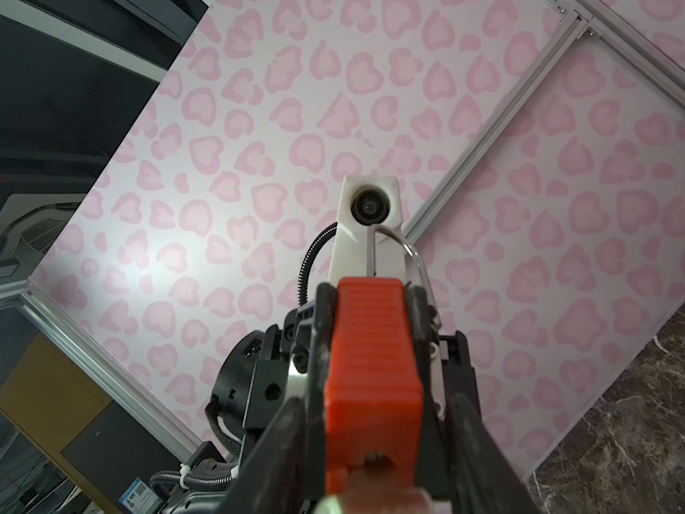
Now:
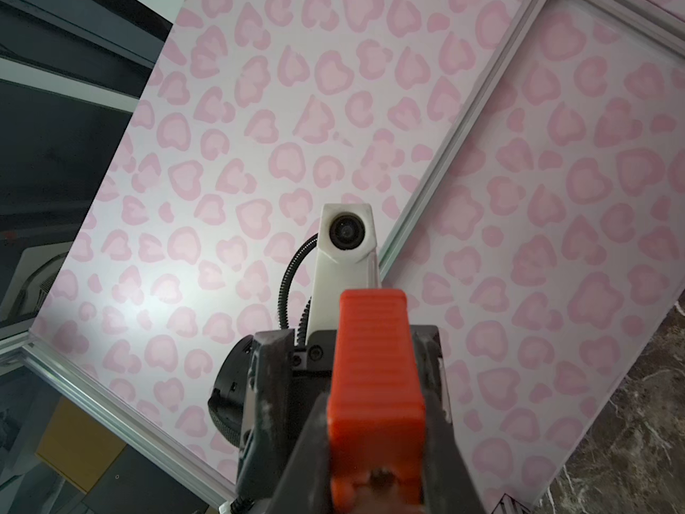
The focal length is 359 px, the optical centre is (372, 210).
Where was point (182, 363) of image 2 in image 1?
[179, 331]
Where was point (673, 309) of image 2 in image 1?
[651, 342]
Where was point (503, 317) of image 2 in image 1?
[493, 328]
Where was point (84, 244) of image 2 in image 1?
[95, 201]
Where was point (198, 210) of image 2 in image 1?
[214, 185]
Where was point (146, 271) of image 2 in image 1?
[154, 237]
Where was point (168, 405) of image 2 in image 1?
[160, 370]
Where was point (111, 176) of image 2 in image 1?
[130, 139]
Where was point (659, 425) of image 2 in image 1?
[627, 444]
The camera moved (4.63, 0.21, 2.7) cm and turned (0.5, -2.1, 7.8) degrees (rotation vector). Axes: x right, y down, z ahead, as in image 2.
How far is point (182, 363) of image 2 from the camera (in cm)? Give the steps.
Same point in image 1: (179, 331)
Lens distortion: small, but non-square pixels can throw off triangulation
Depth ~ 69.9 cm
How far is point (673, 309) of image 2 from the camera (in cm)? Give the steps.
Same point in image 1: (651, 342)
Lens distortion: small, but non-square pixels can throw off triangulation
Depth ~ 51.1 cm
